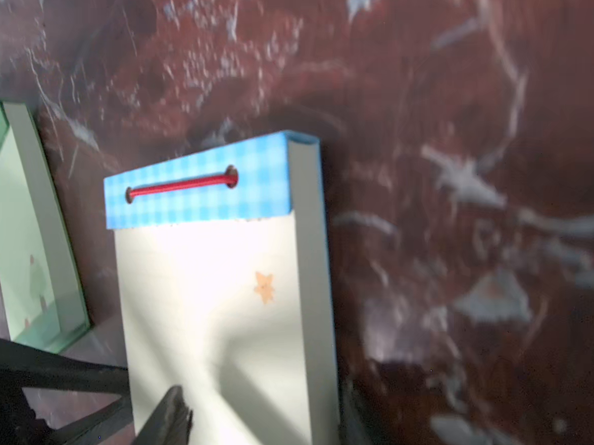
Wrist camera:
Own-frame vertical TCP shift toward the blue header at pixel (259,198)	up
fingertips → the green page at pixel (13,189) (centimetres)	21
forward gap from fingertips along the tool axis to the blue header at pixel (259,198) (centimetres)	2
